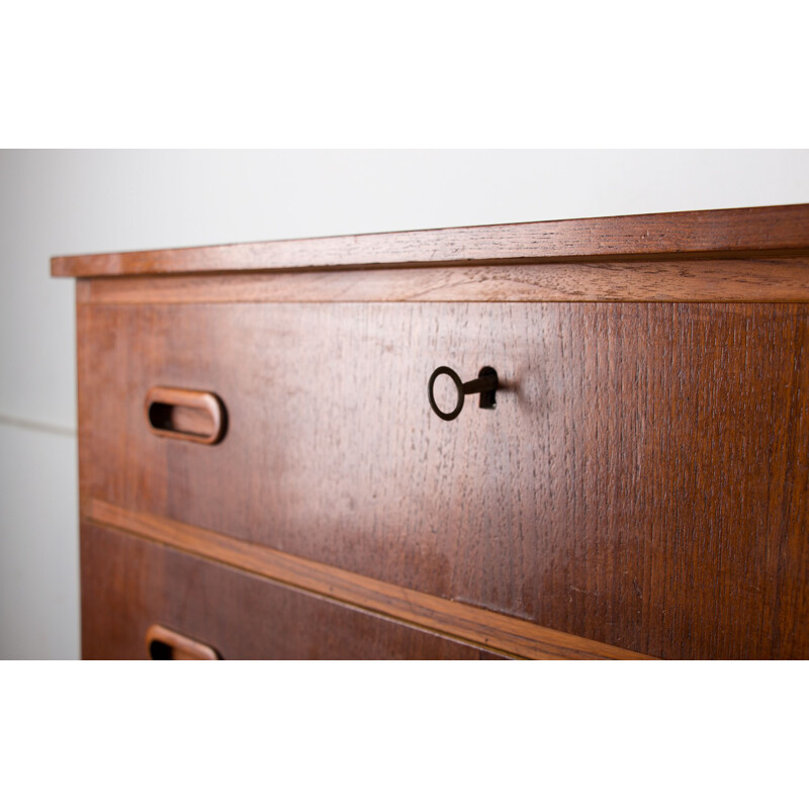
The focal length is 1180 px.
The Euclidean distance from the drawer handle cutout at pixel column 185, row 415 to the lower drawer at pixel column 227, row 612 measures seventeen centimetres.
